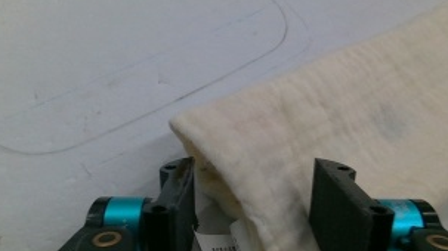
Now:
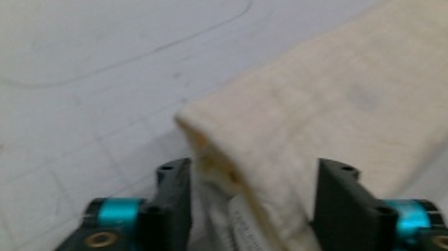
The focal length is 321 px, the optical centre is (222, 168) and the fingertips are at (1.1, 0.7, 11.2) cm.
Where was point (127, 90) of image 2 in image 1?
[144, 157]
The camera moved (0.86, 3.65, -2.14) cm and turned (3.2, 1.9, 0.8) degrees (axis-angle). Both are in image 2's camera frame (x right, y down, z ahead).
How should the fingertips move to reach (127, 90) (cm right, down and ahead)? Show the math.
Match in image 1: (144, 157)
Lens distortion: small
Corrected for the turn = (144, 157) rotated by (-3.2, -1.9, -0.8) degrees = (133, 176)
Disparity in y = 176 - 90 = 86 px
Pixels from centre = 176 - 168 = 8 px
Depth = (focal length · move down - pixels from centre · move ahead) / disparity = (321 · 3.65 - 8 · (-2.14)) / 86 = (1171.65 - (-17.12)) / 86 = 1188.77 / 86 = 13.8 cm
Right of the camera = (x - centre x) · depth / focal length = (127 - 222) · 13.8 / 321 = -4.1 cm
Down from the camera = (y - centre y) · depth / focal length = (90 - 168) · 13.8 / 321 = -3.4 cm
Offset = (right, down, depth) - fingertips = (-4.1, -3.4, 13.8) - (1.1, 0.7, 11.2) = (-5.2, -4.1, 2.6) cm
Between the fingers? no
